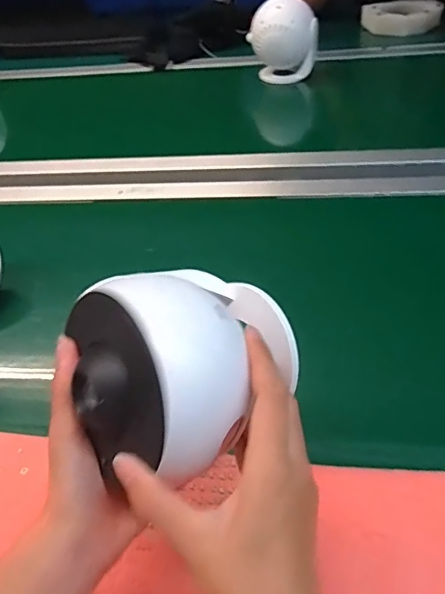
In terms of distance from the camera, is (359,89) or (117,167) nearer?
(117,167)

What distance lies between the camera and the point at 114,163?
2.629 ft

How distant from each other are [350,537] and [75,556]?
0.596ft

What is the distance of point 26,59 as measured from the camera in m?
1.186

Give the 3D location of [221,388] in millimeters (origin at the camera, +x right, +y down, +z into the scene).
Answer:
(-1, 45, 249)

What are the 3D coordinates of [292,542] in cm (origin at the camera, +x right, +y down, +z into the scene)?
(3.2, 11.3, 23.2)

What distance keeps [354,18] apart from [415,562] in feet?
4.088

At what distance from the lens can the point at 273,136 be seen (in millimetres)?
1071

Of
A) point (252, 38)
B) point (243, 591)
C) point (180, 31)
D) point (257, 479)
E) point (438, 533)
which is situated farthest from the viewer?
point (180, 31)

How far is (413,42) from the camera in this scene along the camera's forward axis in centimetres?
109.9

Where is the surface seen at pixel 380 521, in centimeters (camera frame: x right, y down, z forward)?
(10.8, 15.3, 34.3)

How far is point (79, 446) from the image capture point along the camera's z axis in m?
0.277

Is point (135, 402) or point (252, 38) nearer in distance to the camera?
point (135, 402)

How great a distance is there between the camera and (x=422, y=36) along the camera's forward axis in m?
1.107

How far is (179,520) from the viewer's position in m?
0.232

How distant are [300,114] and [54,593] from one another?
0.968 m

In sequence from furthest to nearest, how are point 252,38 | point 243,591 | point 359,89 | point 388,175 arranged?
point 359,89 → point 252,38 → point 388,175 → point 243,591

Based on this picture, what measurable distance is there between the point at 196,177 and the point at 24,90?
594mm

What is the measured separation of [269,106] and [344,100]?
0.947 ft

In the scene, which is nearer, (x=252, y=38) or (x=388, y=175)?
(x=388, y=175)

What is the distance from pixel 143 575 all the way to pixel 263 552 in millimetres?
137

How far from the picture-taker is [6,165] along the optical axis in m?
0.804

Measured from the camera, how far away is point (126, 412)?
257mm
